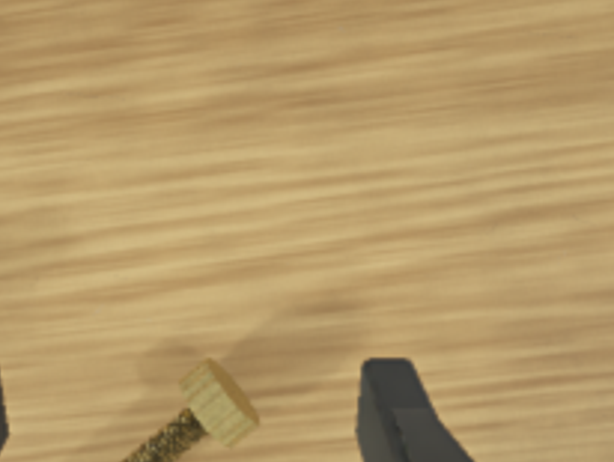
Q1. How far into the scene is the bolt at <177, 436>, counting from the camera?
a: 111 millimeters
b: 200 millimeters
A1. b

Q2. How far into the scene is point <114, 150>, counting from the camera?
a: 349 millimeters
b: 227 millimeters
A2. b

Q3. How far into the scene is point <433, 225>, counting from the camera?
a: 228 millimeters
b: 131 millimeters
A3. a

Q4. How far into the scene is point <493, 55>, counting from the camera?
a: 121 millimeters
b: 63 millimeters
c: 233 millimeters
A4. c

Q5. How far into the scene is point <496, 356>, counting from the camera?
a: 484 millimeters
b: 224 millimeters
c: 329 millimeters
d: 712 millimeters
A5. b

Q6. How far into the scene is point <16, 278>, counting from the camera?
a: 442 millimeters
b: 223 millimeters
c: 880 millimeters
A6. b

